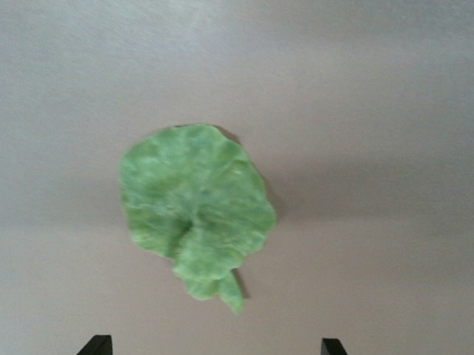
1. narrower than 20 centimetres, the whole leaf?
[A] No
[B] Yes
B
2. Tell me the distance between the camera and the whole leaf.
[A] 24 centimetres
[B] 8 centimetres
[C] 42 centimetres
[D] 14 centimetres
A
